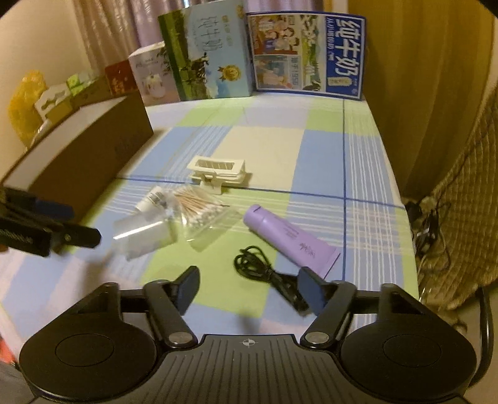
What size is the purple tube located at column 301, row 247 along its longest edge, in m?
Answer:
0.113
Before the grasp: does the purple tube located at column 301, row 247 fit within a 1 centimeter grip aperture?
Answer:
No
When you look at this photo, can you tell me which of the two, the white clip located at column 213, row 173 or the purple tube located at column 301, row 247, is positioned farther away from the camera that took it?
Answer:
white clip
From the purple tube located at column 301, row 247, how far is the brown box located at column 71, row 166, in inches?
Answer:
14.4
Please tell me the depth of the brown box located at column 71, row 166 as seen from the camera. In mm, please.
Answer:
294
